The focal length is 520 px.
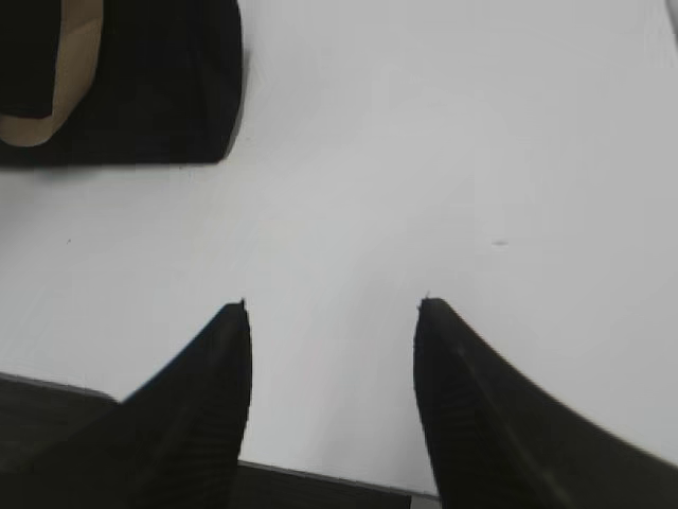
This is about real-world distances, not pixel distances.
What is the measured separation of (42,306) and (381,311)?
22.7 centimetres

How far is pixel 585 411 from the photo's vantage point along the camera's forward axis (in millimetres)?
315

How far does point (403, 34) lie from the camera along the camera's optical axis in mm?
490

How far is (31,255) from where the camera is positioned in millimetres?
370

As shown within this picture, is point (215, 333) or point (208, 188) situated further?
point (208, 188)

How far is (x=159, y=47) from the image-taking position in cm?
33.9

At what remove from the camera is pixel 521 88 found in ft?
1.487

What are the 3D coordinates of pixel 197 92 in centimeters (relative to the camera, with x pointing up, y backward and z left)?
(10.1, -37.1, 10.2)

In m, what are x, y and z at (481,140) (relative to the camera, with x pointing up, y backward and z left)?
(0.077, -0.424, -0.114)

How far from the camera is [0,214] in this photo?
1.266 ft

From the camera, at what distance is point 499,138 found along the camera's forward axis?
0.425m

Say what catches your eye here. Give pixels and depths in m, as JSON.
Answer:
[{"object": "bag", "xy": [139, 86], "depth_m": 0.360}]

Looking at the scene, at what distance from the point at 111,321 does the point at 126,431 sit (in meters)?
0.303

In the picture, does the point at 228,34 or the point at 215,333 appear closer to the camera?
the point at 215,333

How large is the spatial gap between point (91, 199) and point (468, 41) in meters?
0.354

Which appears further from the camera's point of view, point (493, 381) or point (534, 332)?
point (534, 332)

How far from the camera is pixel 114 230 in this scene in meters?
0.381

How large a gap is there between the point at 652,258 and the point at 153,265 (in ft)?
1.150
